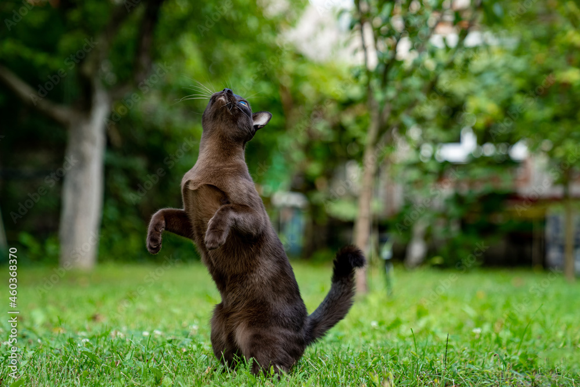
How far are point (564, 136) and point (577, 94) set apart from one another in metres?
0.89

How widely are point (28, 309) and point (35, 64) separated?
6691 mm

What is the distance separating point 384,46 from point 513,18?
4.17m

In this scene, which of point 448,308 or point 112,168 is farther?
point 112,168

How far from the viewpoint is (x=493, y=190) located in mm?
11250

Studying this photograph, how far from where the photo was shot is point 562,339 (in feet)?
11.3

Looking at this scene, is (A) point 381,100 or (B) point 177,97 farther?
(B) point 177,97

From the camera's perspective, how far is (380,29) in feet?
16.1

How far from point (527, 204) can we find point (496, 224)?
2.63 feet

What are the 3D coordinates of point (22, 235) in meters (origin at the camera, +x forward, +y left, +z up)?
(9.52, 5.09, -0.80)

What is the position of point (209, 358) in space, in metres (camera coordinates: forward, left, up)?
(2.61, 0.42, -0.86)

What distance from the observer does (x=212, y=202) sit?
2.33 m

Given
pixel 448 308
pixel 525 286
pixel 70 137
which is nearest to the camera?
pixel 448 308

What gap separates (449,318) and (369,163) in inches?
83.6

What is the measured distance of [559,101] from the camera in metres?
9.32

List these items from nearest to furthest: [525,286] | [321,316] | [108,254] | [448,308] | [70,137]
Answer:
[321,316], [448,308], [525,286], [70,137], [108,254]

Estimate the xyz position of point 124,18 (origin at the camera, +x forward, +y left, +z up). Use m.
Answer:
(7.88, 2.60, 2.75)

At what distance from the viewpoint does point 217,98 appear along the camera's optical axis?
8.22 ft

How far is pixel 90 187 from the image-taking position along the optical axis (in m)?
8.77

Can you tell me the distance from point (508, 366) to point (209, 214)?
1739 mm

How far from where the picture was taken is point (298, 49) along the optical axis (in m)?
11.3

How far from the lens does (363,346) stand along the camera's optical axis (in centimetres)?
305

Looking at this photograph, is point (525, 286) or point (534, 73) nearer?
point (525, 286)
